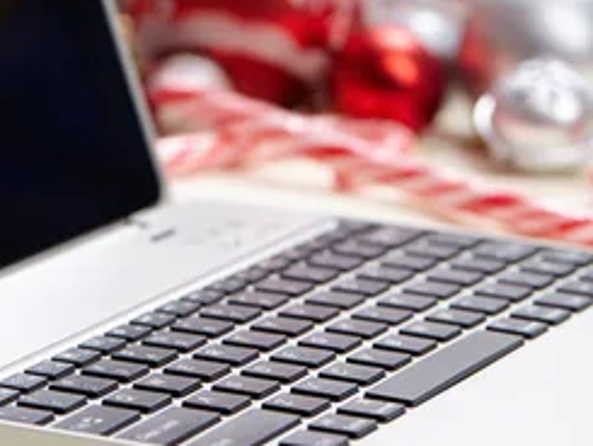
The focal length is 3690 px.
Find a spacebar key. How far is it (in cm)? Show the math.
Position in the image: (444, 367)
Edge pixels: (369, 398), (514, 335)
Apparent size = sqrt((514 - 369)**2 + (398 - 335)**2) = 158 px
Actual size ~ 4.5 cm
Distance from the camera = focal length * actual size / apparent size = 3690 * 4.5 / 158 = 105.1 cm
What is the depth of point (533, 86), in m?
1.320
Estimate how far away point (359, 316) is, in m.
1.085
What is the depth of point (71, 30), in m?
1.211
